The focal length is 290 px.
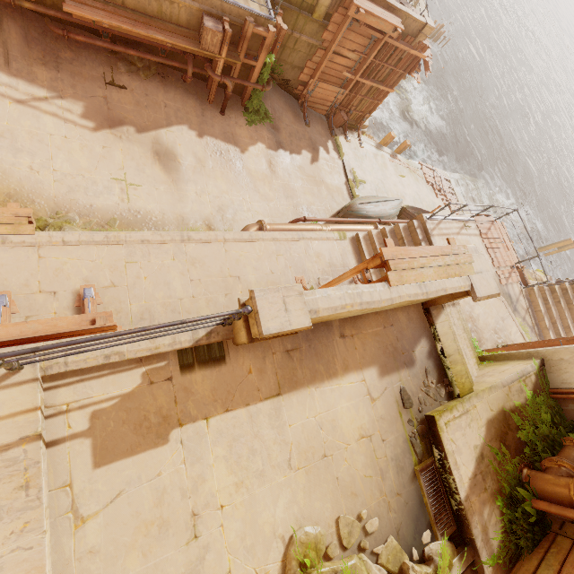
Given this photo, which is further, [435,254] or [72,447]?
[435,254]

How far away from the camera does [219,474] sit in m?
3.46

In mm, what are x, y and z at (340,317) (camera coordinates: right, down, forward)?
(872, 491, 4688)

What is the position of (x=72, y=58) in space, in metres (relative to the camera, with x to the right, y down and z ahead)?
(-6.19, -6.58, 8.27)

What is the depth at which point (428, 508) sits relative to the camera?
4.61 metres

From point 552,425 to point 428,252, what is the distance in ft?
17.4

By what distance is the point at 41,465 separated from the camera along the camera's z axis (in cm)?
270

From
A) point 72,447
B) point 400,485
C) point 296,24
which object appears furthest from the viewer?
point 296,24

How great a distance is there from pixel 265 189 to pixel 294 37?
6.33 metres

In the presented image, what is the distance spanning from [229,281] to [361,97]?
13313 mm

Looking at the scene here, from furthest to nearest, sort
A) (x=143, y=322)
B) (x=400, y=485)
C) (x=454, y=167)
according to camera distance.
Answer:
(x=454, y=167), (x=143, y=322), (x=400, y=485)

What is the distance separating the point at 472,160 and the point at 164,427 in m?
38.9

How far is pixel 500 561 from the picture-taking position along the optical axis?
4.59 metres

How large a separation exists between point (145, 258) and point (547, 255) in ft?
125

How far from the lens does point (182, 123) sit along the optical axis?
10070mm

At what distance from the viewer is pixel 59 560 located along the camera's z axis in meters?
2.67

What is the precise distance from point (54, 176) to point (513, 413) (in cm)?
1225

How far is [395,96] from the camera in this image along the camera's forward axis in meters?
26.6

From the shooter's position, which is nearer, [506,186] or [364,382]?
[364,382]

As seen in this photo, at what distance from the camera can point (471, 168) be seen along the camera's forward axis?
3084 centimetres

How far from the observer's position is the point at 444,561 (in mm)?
4199

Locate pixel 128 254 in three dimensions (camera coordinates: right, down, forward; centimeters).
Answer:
(-388, -80, 704)

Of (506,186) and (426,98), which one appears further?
(506,186)
